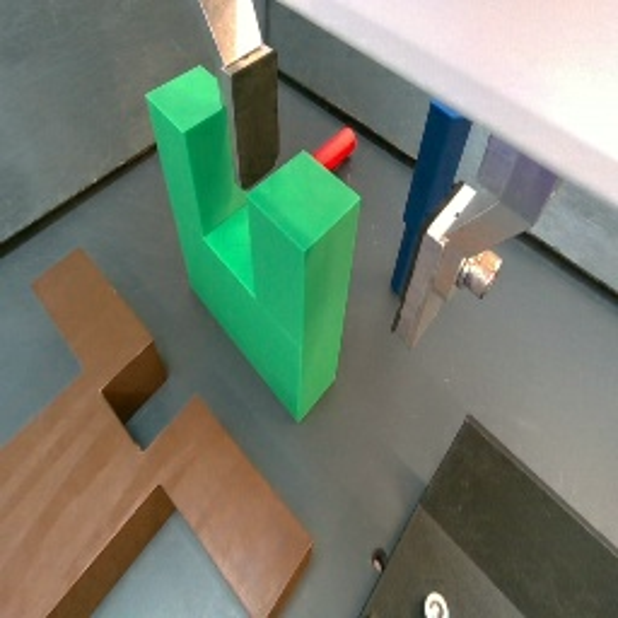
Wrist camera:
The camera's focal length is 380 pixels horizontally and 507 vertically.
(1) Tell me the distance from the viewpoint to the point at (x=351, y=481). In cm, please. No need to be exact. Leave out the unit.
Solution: 19
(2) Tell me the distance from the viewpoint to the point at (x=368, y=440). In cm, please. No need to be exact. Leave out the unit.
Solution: 20
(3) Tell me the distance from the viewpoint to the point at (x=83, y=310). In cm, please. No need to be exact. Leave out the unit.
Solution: 20
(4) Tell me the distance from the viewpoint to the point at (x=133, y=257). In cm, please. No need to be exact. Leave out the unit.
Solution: 26
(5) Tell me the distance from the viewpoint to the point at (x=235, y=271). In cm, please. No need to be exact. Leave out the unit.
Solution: 18
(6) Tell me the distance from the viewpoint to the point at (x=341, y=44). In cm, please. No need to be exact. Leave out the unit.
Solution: 33
